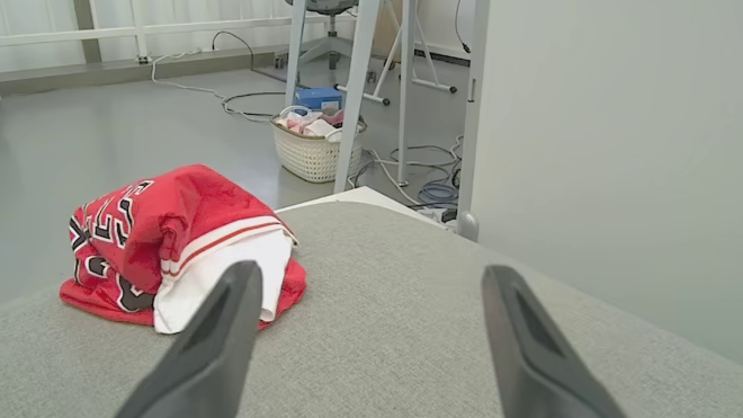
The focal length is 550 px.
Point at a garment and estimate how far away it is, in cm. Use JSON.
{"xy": [176, 225], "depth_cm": 38.9}
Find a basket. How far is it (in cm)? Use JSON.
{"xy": [305, 152], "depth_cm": 159.4}
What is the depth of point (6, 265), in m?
1.219
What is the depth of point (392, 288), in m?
0.467
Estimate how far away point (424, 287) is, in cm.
47.1
